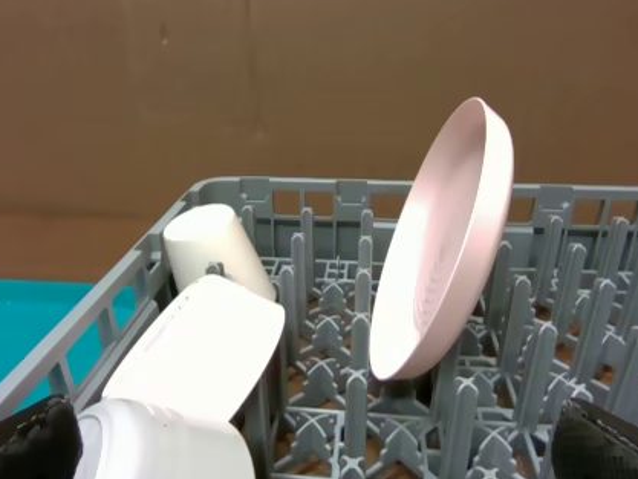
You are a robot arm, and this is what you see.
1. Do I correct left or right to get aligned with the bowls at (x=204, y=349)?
left
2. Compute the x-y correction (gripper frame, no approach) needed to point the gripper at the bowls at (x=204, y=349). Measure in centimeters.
left 5.8, down 8.7
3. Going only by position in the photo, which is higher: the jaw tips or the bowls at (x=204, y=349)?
the bowls at (x=204, y=349)
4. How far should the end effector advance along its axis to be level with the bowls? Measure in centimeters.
13.9
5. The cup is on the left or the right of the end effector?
left
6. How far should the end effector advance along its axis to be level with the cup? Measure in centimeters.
26.0
